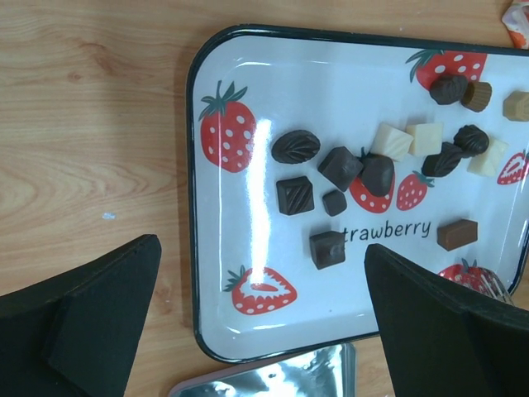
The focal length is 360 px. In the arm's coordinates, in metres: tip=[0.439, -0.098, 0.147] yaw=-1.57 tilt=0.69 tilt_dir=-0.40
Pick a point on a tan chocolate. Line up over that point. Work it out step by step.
Tan chocolate: pixel (520, 107)
Going straight down, the gripper lands at: (211, 187)
Error right in the image ~ 0.276 m
Error up in the image ~ 0.065 m
Image right, in the arm's axes = (cos(yaw), sin(yaw)) = (cos(-1.57), sin(-1.57)) = (0.001, -1.000)
Image up, in the arm's axes = (-sin(yaw), cos(yaw)) = (1.000, 0.001)
Move = error right * image right + error up * image up = 0.276 * (0.001, -1.000) + 0.065 * (1.000, 0.001) = (0.065, -0.276) m
New position = tip + move = (0.439, -0.098) + (0.065, -0.276) = (0.504, -0.374) m
Distance to move = sqrt(0.065**2 + (-0.276)**2) = 0.284 m
Lined up before moving (within 0.02 m)? 0.284 >= 0.02, so no
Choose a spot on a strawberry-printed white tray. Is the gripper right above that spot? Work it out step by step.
Strawberry-printed white tray: pixel (281, 80)
Going straight down, the gripper lands at: (211, 187)
Error right in the image ~ 0.051 m
Error up in the image ~ 0.078 m
Image right, in the arm's axes = (cos(yaw), sin(yaw)) = (cos(-1.57), sin(-1.57)) = (0.001, -1.000)
Image up, in the arm's axes = (-sin(yaw), cos(yaw)) = (1.000, 0.001)
Move = error right * image right + error up * image up = 0.051 * (0.001, -1.000) + 0.078 * (1.000, 0.001) = (0.078, -0.051) m
New position = tip + move = (0.439, -0.098) + (0.078, -0.051) = (0.517, -0.149) m
Distance to move = sqrt(0.078**2 + (-0.051)**2) = 0.093 m
Lined up (within 0.02 m)? 0.093 >= 0.02, so no
